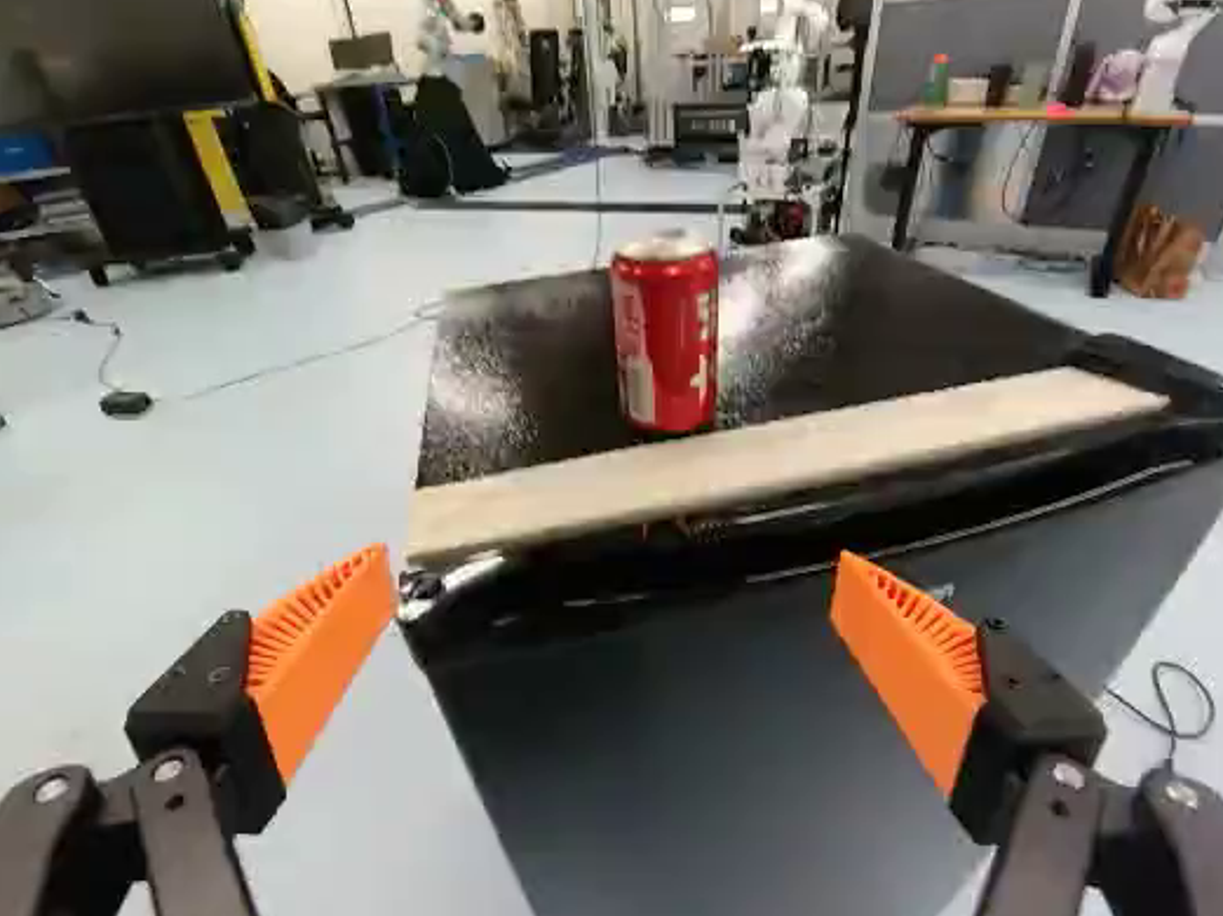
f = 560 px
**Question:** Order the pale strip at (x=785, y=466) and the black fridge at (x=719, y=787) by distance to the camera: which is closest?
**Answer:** the pale strip

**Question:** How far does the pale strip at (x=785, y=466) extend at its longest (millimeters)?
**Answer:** 429 millimeters

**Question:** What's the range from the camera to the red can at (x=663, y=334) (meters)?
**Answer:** 0.310 meters

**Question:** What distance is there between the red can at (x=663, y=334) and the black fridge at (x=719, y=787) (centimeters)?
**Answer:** 30.1 centimeters

